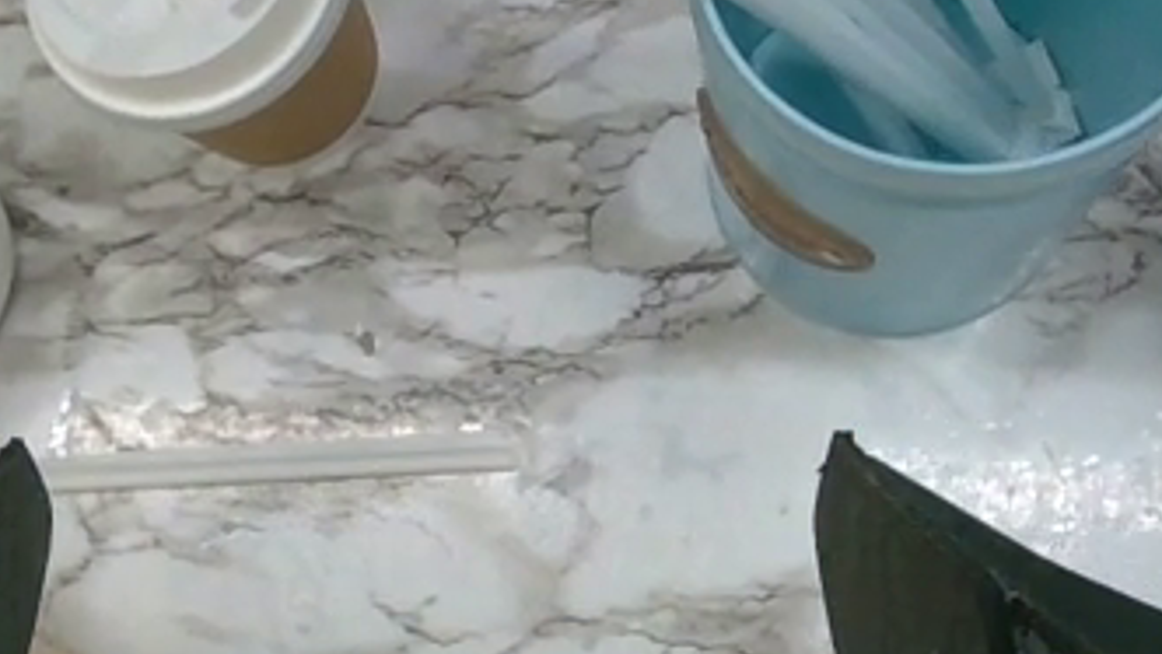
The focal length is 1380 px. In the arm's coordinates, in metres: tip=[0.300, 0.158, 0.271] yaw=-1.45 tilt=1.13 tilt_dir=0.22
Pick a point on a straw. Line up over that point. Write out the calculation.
Straw: pixel (467, 449)
Where the gripper would land: (644, 599)
Error right in the picture ≈ -0.051 m
Error up in the picture ≈ 0.044 m
Picture right, in the arm's axes = (cos(yaw), sin(yaw)) = (cos(-1.45), sin(-1.45)) = (0.121, -0.993)
Picture up, in the arm's axes = (-sin(yaw), cos(yaw)) = (0.993, 0.121)
Move = error right · picture right + error up · picture up = -0.051 · (0.121, -0.993) + 0.044 · (0.993, 0.121) = (0.038, 0.056) m
New position = tip + move = (0.300, 0.158) + (0.038, 0.056) = (0.338, 0.214) m
Distance to move = √(0.038² + 0.056²) = 0.068 m
Lined up already (within 0.02 m)? 0.068 ≥ 0.02, so no
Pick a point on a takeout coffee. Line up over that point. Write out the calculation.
Takeout coffee: pixel (197, 8)
Where the gripper would land: (644, 599)
Error right in the picture ≈ -0.097 m
Error up in the picture ≈ 0.142 m
Picture right, in the arm's axes = (cos(yaw), sin(yaw)) = (cos(-1.45), sin(-1.45)) = (0.121, -0.993)
Picture up, in the arm's axes = (-sin(yaw), cos(yaw)) = (0.993, 0.121)
Move = error right · picture right + error up · picture up = -0.097 · (0.121, -0.993) + 0.142 · (0.993, 0.121) = (0.129, 0.114) m
New position = tip + move = (0.300, 0.158) + (0.129, 0.114) = (0.429, 0.272) m
Distance to move = √(0.129² + 0.114²) = 0.172 m
Lined up already (within 0.02 m)? 0.172 ≥ 0.02, so no
